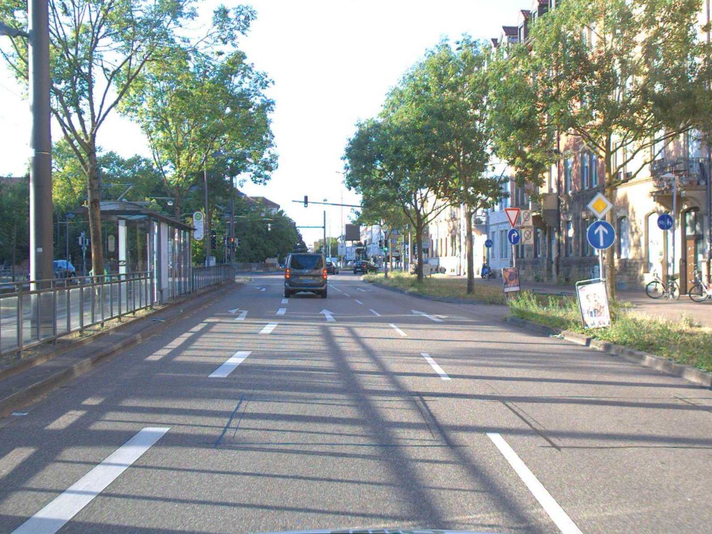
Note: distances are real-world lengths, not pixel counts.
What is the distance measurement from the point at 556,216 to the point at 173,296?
27.6 metres

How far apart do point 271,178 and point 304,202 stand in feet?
32.2

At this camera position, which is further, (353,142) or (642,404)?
(353,142)

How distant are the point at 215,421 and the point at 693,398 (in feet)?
18.7

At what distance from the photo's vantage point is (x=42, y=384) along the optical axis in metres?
8.25

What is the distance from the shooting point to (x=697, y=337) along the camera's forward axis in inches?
534

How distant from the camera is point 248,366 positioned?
10858mm

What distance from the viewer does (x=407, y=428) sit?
272 inches

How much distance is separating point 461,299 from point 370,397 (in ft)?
68.4

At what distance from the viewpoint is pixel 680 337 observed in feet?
44.4

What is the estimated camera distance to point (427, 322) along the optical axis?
19.4 m

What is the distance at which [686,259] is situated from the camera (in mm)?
30083

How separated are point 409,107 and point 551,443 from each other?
24697 mm

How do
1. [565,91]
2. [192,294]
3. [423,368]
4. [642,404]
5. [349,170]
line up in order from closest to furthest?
[642,404] → [423,368] → [565,91] → [192,294] → [349,170]

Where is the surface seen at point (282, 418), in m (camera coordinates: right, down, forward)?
(-0.75, 1.47, 7.30)

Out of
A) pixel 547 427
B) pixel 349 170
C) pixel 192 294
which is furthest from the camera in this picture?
pixel 349 170

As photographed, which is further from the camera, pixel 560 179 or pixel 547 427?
pixel 560 179

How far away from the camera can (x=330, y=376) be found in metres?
9.89

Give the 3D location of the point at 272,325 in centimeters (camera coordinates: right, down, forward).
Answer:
(-207, 139, 1782)

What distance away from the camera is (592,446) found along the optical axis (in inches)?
249

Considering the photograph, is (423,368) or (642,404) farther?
(423,368)

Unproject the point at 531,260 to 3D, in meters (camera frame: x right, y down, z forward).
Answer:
(11.71, -0.39, 48.13)

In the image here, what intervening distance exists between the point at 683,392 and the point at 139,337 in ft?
31.2
